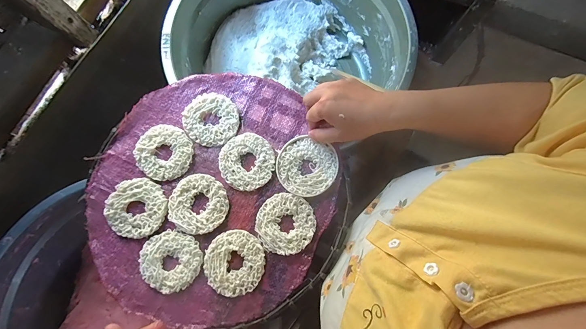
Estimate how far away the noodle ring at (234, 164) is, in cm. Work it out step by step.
Opposite edges: (247, 132), (247, 191)
True size ≈ 8.5 cm
Size in the image = 191 − 132 = 59 px
Focal length ≈ 280 px
Depth = focal length × true size ÷ size in the image = 280 × 8.5 ÷ 59 = 40.3 cm
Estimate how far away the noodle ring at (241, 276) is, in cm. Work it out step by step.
Opposite edges: (234, 229), (234, 297)
True size ≈ 9.0 cm
Size in the image = 297 − 229 = 68 px
Depth = focal length × true size ÷ size in the image = 280 × 9.0 ÷ 68 = 37.1 cm
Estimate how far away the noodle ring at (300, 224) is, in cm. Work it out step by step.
Opposite edges: (285, 192), (285, 255)
True size ≈ 8.6 cm
Size in the image = 255 − 192 = 63 px
Depth = focal length × true size ÷ size in the image = 280 × 8.6 ÷ 63 = 38.2 cm
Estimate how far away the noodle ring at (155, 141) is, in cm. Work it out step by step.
Opposite edges: (132, 152), (194, 152)
True size ≈ 8.9 cm
Size in the image = 194 − 132 = 62 px
Depth = focal length × true size ÷ size in the image = 280 × 8.9 ÷ 62 = 40.2 cm
